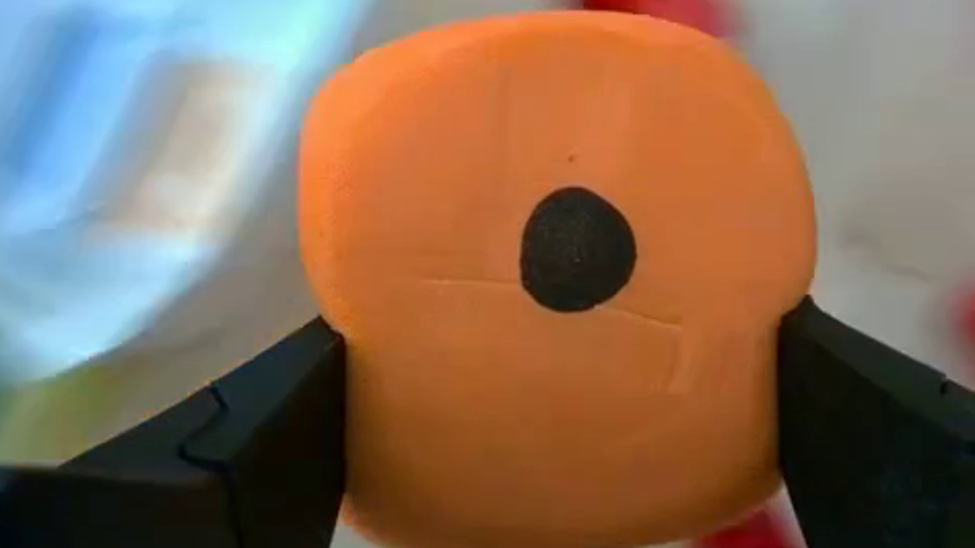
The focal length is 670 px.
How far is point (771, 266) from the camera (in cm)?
8.9
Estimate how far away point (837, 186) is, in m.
0.267
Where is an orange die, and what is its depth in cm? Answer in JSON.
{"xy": [557, 275], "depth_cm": 8.7}
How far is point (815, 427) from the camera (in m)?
0.080
